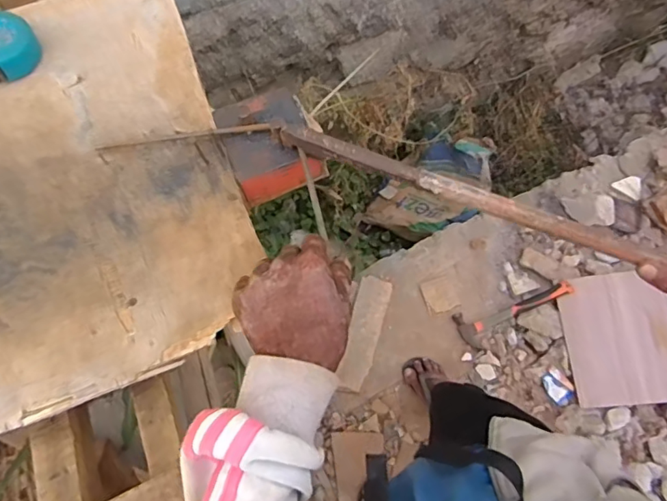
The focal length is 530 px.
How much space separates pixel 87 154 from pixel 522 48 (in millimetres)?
1917

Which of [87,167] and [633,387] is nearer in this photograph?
[87,167]

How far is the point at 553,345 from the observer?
142.0 centimetres

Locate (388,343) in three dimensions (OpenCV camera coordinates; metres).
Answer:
(0.150, 0.254, 1.451)

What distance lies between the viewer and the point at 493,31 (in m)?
1.904

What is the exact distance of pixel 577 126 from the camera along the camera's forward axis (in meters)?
2.216

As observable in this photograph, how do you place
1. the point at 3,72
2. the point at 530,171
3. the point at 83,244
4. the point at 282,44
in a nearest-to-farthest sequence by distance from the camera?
1. the point at 83,244
2. the point at 3,72
3. the point at 282,44
4. the point at 530,171

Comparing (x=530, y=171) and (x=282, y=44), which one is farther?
(x=530, y=171)

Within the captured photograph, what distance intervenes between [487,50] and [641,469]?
146.6 cm

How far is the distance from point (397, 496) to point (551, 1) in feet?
6.422

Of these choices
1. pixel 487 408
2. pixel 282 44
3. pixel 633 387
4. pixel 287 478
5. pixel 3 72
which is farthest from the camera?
pixel 282 44

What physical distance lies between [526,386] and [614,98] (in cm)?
156.0

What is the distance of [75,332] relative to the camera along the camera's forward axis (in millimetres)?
492

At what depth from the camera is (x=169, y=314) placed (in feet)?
1.639

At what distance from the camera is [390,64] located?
1757mm

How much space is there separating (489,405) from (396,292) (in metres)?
0.684

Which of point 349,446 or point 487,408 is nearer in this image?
point 487,408

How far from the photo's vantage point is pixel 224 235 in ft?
1.736

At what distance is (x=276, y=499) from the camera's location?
13.80 inches

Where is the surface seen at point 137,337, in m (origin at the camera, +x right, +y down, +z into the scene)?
(-0.182, 0.080, 0.492)

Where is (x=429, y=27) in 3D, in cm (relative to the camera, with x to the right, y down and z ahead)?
(31.9, -74.4, 173.4)

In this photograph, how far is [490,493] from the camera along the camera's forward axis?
459mm

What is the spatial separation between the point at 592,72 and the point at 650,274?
2.179 metres
